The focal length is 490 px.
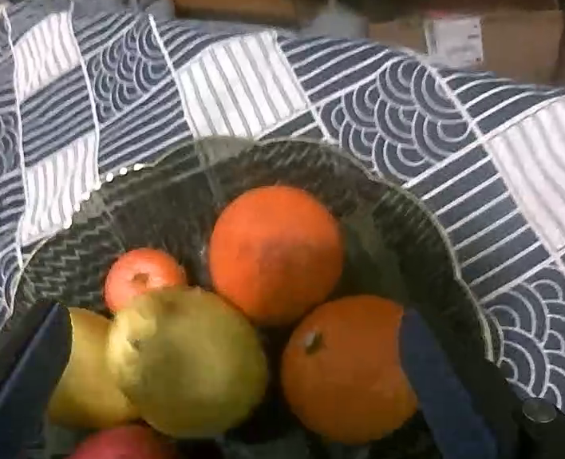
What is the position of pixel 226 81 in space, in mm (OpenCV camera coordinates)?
(-35, -95, 304)

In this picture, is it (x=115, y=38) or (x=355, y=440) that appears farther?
(x=115, y=38)

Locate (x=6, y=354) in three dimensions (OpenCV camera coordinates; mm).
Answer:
(-54, 26, 85)

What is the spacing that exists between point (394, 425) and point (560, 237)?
0.398 feet

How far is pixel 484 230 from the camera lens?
0.768ft

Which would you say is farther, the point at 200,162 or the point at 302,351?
the point at 200,162

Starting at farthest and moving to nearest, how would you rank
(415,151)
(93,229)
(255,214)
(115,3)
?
(115,3)
(93,229)
(415,151)
(255,214)

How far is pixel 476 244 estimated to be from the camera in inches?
9.22

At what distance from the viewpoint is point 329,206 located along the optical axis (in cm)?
23.5

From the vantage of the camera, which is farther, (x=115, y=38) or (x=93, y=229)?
(x=115, y=38)

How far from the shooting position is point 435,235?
0.200 metres

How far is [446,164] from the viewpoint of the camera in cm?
24.8

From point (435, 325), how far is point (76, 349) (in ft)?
0.563

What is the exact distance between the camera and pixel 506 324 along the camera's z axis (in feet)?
0.700

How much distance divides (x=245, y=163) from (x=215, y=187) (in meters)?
0.033

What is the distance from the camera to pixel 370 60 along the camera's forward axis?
286mm

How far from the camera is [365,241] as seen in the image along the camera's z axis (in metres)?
0.233

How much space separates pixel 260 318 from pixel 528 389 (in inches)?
5.00

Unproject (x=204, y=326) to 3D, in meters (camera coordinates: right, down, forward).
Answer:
(-0.030, 0.038, 0.189)

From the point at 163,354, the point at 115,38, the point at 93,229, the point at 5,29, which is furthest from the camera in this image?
the point at 5,29

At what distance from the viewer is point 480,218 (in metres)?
0.236

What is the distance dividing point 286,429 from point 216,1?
0.769 meters

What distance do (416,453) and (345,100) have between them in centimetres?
19.7
